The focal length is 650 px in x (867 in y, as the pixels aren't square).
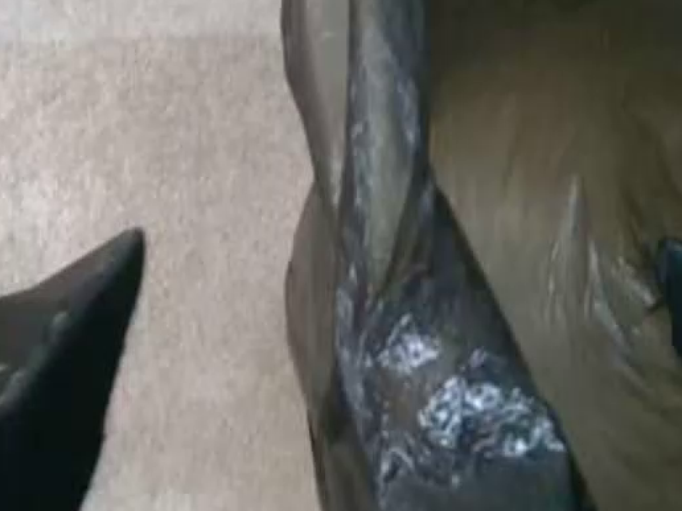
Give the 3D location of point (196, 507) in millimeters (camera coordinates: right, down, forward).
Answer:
(-61, 79, 267)

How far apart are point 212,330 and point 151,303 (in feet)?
0.097

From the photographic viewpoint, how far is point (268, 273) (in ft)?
1.008

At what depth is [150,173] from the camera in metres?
0.313

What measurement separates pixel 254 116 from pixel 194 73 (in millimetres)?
36

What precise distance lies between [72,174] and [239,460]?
13.2 centimetres

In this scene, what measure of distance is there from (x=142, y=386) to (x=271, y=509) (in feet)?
0.226

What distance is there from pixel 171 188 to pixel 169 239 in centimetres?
2.1

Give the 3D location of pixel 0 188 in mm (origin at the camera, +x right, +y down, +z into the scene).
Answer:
(-161, -24, 300)

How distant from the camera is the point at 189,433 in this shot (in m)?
0.276

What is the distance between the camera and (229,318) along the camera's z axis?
0.296 m

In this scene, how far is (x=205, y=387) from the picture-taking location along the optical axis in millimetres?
284

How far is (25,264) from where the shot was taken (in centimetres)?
29.2

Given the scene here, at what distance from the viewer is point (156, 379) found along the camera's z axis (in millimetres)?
282

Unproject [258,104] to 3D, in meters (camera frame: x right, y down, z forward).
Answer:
(-0.043, -0.058, 0.332)

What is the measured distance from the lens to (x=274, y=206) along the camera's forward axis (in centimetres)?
31.8

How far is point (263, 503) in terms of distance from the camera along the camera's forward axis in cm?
27.2
